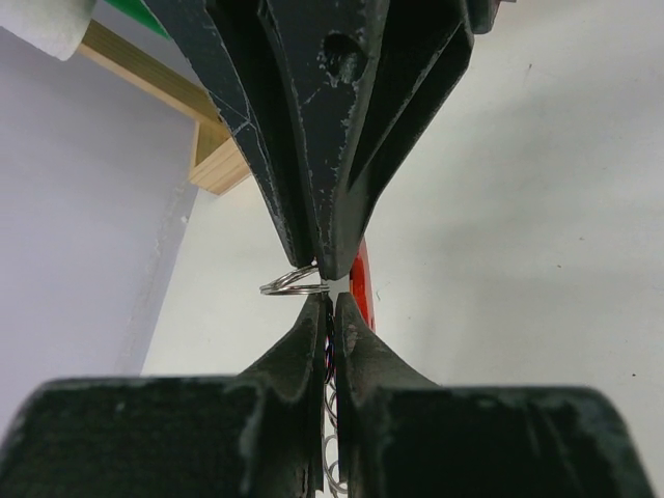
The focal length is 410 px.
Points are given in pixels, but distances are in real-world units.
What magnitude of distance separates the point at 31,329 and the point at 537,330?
1.874ft

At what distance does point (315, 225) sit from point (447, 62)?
0.191ft

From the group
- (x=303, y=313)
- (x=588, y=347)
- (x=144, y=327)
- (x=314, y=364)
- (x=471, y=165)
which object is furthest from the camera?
(x=144, y=327)

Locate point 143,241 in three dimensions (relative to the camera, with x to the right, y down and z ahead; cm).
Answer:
(-29.0, -1.0, 60.1)

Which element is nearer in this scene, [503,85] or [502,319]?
[502,319]

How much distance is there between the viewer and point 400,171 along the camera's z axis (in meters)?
0.355

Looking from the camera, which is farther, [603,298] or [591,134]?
[591,134]

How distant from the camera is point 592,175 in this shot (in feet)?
0.811

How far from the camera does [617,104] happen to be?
25.0 centimetres

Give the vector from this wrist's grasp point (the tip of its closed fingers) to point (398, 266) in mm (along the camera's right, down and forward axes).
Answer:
(51, -5, 176)

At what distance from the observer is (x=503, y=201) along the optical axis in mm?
282

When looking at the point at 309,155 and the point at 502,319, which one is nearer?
the point at 309,155

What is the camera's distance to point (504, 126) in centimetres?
29.9

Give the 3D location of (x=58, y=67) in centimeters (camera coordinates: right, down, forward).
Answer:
(-36.8, -23.7, 52.7)

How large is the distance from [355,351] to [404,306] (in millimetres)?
226

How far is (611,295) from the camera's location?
0.221 metres

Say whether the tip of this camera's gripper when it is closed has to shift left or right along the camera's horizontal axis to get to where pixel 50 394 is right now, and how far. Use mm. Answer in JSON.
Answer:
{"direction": "left", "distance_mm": 22}

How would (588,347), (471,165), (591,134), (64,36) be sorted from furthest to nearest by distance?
1. (64,36)
2. (471,165)
3. (591,134)
4. (588,347)

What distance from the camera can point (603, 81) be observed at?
261mm

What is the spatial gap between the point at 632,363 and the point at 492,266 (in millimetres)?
95

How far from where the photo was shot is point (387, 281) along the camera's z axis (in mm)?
328

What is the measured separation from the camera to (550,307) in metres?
0.241

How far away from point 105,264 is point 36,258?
0.260 ft

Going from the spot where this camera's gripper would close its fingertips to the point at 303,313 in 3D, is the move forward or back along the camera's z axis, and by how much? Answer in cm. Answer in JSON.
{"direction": "back", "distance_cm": 3.0}

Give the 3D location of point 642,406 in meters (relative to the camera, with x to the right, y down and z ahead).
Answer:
(0.151, 0.078, 0.198)

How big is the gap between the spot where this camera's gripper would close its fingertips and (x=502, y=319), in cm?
15.4

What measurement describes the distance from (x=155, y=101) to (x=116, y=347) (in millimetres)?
371
